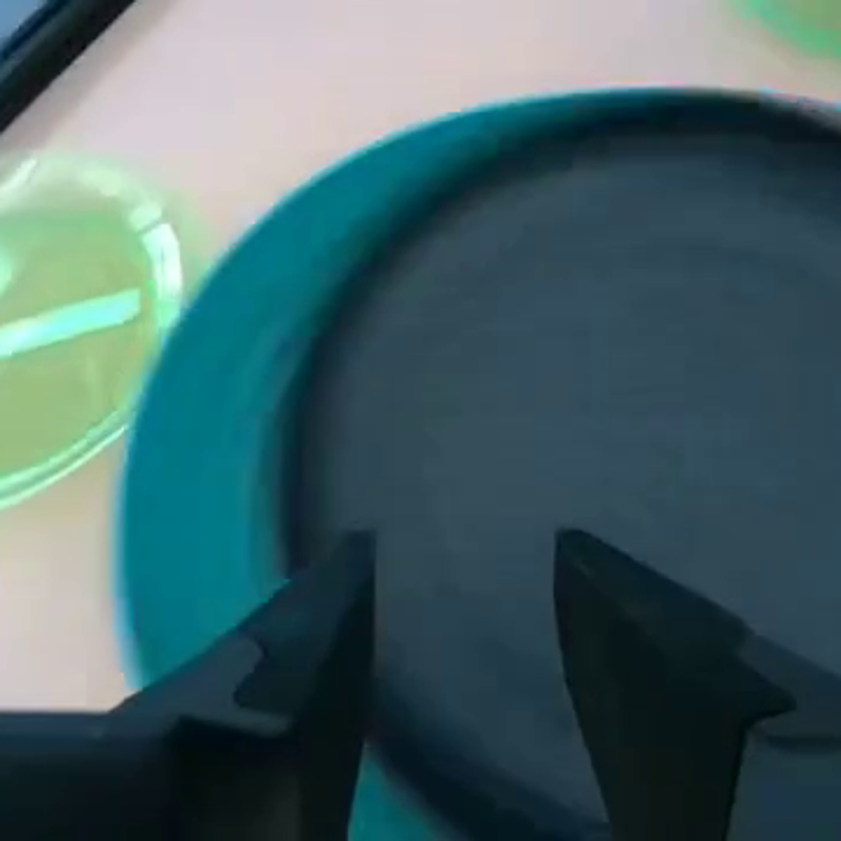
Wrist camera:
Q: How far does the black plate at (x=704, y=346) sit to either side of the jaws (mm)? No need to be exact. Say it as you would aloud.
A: right: seventy-five millimetres
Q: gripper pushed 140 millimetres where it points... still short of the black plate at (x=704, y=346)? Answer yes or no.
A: no
